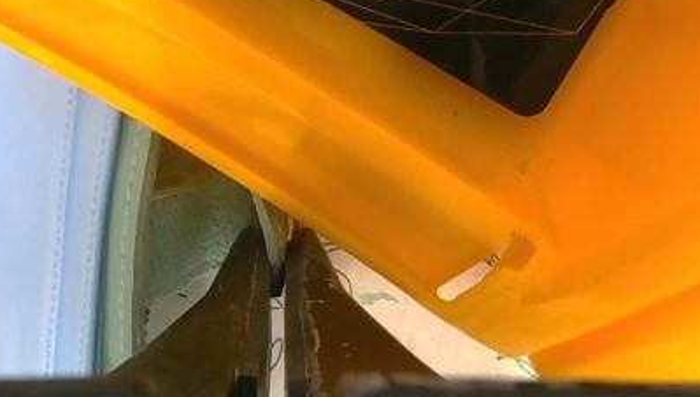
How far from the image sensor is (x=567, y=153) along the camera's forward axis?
128mm

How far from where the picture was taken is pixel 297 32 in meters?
0.121

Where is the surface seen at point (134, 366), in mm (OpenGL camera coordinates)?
(-24, -18, -83)

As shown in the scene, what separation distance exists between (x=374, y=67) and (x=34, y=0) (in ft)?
0.177

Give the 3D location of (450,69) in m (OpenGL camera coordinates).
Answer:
(0.017, 0.023, -0.136)

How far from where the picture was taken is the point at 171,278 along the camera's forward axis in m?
0.158

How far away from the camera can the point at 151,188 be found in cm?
15.4

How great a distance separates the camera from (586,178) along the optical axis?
0.370ft

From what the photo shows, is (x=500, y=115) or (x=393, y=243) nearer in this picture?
(x=393, y=243)

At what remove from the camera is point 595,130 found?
126 millimetres

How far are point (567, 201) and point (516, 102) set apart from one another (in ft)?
0.104

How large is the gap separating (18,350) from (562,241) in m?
0.119

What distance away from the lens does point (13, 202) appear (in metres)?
0.155

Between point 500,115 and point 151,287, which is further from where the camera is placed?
point 151,287

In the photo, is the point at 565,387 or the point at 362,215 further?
the point at 362,215

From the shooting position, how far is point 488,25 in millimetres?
135

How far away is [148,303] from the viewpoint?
16.0 cm

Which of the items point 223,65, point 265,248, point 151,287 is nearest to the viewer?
point 223,65

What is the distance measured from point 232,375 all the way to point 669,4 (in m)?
0.091

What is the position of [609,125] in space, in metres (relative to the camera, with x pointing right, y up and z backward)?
(0.039, 0.011, -0.119)

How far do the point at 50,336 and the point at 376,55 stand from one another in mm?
92

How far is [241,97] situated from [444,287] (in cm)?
4.1

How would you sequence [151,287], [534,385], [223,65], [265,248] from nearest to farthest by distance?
[534,385]
[223,65]
[265,248]
[151,287]
